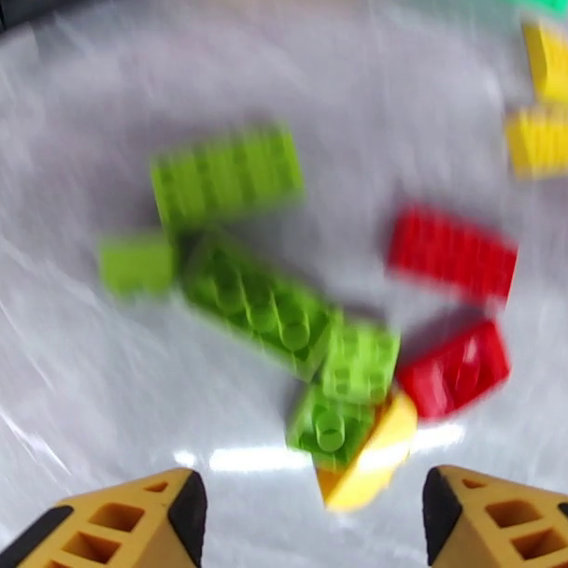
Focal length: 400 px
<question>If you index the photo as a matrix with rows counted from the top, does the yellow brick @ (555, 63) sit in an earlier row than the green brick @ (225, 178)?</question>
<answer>yes</answer>
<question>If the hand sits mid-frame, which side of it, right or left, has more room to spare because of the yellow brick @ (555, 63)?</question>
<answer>left</answer>
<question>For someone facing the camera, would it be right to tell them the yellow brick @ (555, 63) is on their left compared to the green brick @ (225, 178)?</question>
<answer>yes</answer>
